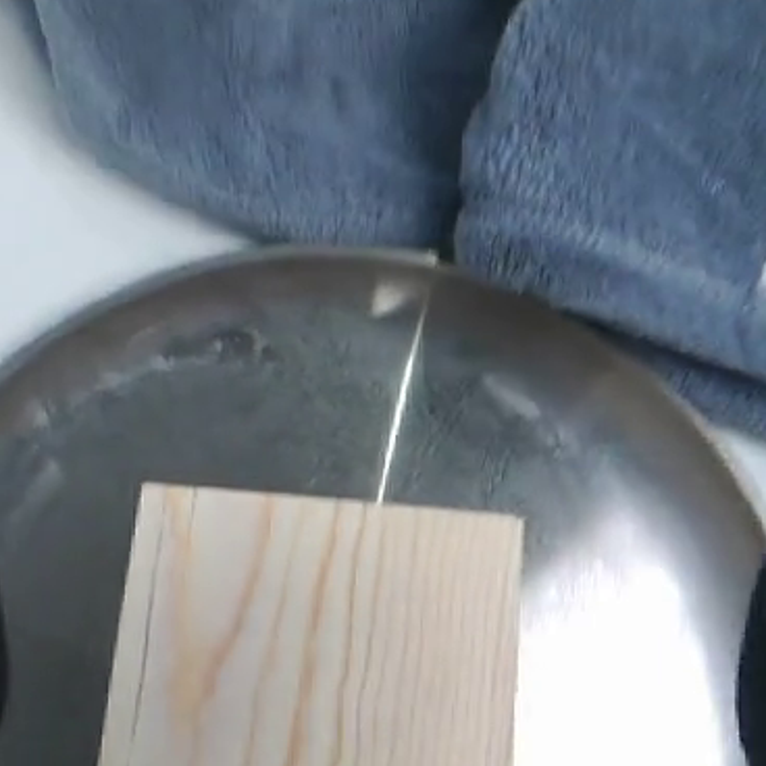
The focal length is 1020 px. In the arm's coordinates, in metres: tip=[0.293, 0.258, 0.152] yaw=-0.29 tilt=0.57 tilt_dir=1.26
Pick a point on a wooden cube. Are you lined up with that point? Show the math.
Wooden cube: at (311, 706)
Going straight down, the gripper lands at: (354, 657)
Error right in the image ≈ -0.009 m
Error up in the image ≈ -0.010 m
Image right, in the arm's axes = (cos(yaw), sin(yaw)) = (cos(-0.29), sin(-0.29)) = (0.958, -0.286)
Image up, in the arm's axes = (-sin(yaw), cos(yaw)) = (0.286, 0.958)
Move = error right · image right + error up · image up = -0.009 · (0.958, -0.286) + (-0.010) · (0.286, 0.958) = (-0.011, -0.007) m
New position = tip + move = (0.293, 0.258) + (-0.011, -0.007) = (0.282, 0.251) m
Length of the move = √((-0.011)² + (-0.007)²) = 0.013 m
Lined up (within 0.02 m)? 0.013 < 0.02, so yes
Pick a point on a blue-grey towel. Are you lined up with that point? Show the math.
Blue-grey towel: at (633, 186)
Going straight down, the gripper lands at: (354, 657)
Error right in the image ≈ 0.069 m
Error up in the image ≈ 0.112 m
Image right, in the arm's axes = (cos(yaw), sin(yaw)) = (cos(-0.29), sin(-0.29)) = (0.958, -0.286)
Image up, in the arm's axes = (-sin(yaw), cos(yaw)) = (0.286, 0.958)
Move = error right · image right + error up · image up = 0.069 · (0.958, -0.286) + 0.112 · (0.286, 0.958) = (0.098, 0.088) m
New position = tip + move = (0.293, 0.258) + (0.098, 0.088) = (0.391, 0.346) m
Length of the move = √(0.098² + 0.088²) = 0.132 m
Lined up (within 0.02 m)? 0.132 ≥ 0.02, so no
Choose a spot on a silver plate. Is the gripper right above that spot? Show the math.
Silver plate: at (196, 384)
Going straight down, the gripper lands at: (354, 657)
Error right in the image ≈ -0.043 m
Error up in the image ≈ 0.071 m
Image right, in the arm's axes = (cos(yaw), sin(yaw)) = (cos(-0.29), sin(-0.29)) = (0.958, -0.286)
Image up, in the arm's axes = (-sin(yaw), cos(yaw)) = (0.286, 0.958)
Move = error right · image right + error up · image up = -0.043 · (0.958, -0.286) + 0.071 · (0.286, 0.958) = (-0.021, 0.080) m
New position = tip + move = (0.293, 0.258) + (-0.021, 0.080) = (0.272, 0.338) m
Length of the move = √((-0.021)² + 0.080²) = 0.083 m
Lined up (within 0.02 m)? 0.083 ≥ 0.02, so no
